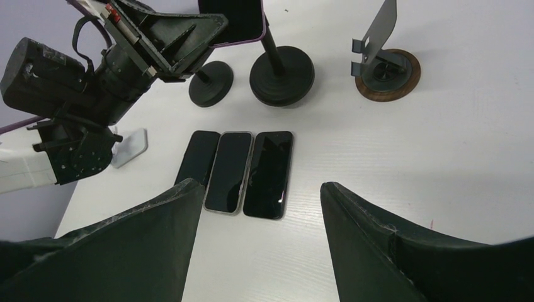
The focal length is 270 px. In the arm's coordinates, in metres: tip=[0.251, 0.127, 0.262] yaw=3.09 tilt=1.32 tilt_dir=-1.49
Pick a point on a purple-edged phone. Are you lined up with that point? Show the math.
Purple-edged phone: at (242, 12)
Where the gripper would land if it went straight down: (353, 234)
Gap right in the image ~ -0.047 m
Gap up in the image ~ 0.206 m
Image right, in the arm's axes = (cos(yaw), sin(yaw)) = (cos(3.09), sin(3.09)) = (-0.999, 0.052)
Image up, in the arm's axes = (-sin(yaw), cos(yaw)) = (-0.052, -0.999)
Move = gap right * image right + gap up * image up = -0.047 * (-0.999, 0.052) + 0.206 * (-0.052, -0.999) = (0.036, -0.208) m
New position = tip + move = (0.251, 0.127) + (0.036, -0.208) = (0.287, -0.081) m
Distance to move = sqrt(0.036**2 + (-0.208)**2) = 0.211 m
Lined up (within 0.02 m)? 0.211 >= 0.02, so no
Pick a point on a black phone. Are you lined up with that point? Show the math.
Black phone: at (199, 155)
Where the gripper would land if it went straight down: (353, 234)
Gap right in the image ~ -0.271 m
Gap up in the image ~ 0.161 m
Image right, in the arm's axes = (cos(yaw), sin(yaw)) = (cos(3.09), sin(3.09)) = (-0.999, 0.052)
Image up, in the arm's axes = (-sin(yaw), cos(yaw)) = (-0.052, -0.999)
Move = gap right * image right + gap up * image up = -0.271 * (-0.999, 0.052) + 0.161 * (-0.052, -0.999) = (0.262, -0.175) m
New position = tip + move = (0.251, 0.127) + (0.262, -0.175) = (0.513, -0.048) m
Distance to move = sqrt(0.262**2 + (-0.175)**2) = 0.315 m
Lined up (within 0.02 m)? 0.315 >= 0.02, so no
